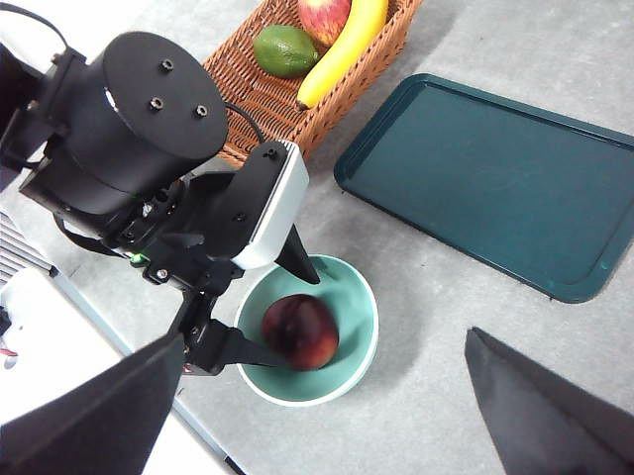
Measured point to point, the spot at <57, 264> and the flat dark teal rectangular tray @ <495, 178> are 503mm apart.
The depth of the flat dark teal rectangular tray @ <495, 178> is 410mm.
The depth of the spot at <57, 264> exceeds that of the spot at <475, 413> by 211mm.
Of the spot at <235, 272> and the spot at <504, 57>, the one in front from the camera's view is the spot at <235, 272>.
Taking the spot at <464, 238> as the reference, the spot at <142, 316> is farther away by 77mm.
